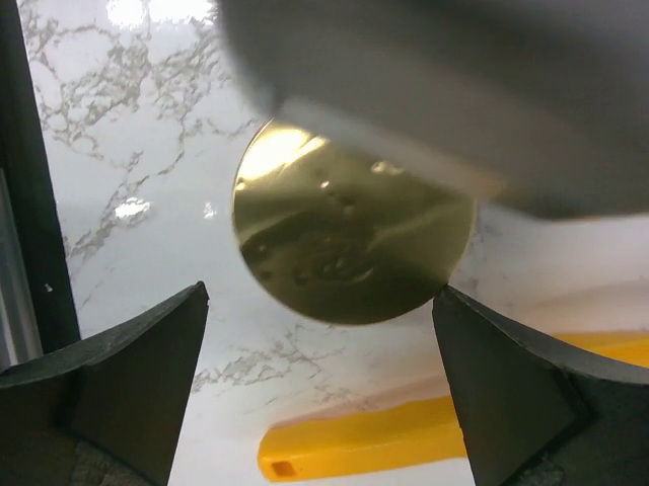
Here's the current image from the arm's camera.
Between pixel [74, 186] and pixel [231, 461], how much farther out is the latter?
Approximately 3.2 cm.
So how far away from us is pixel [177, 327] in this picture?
Approximately 12.1 cm.
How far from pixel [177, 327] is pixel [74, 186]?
Approximately 12.7 cm.
